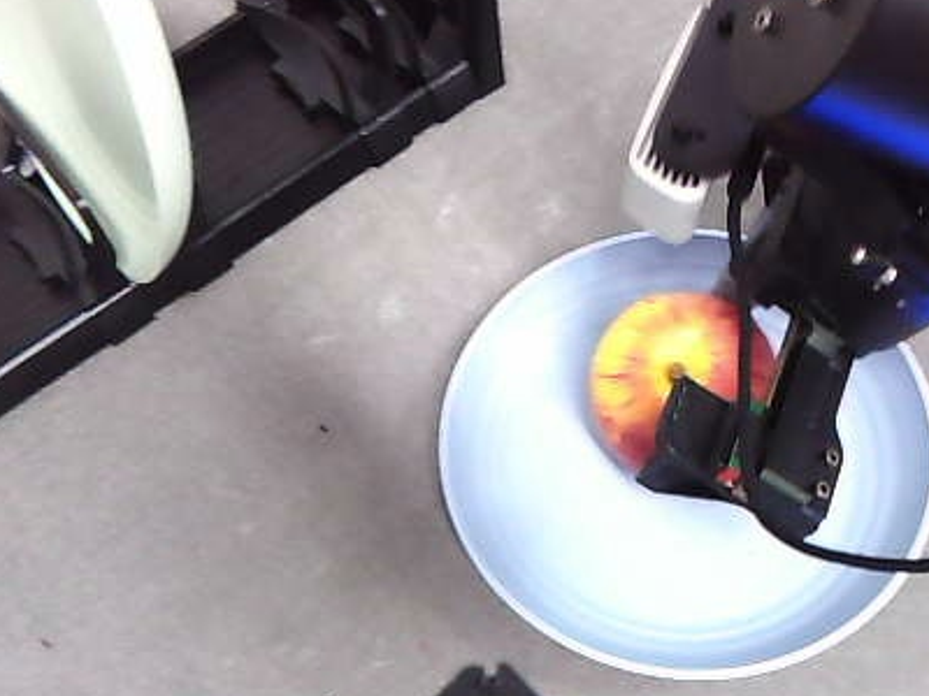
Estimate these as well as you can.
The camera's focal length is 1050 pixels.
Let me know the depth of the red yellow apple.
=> 0.413m.
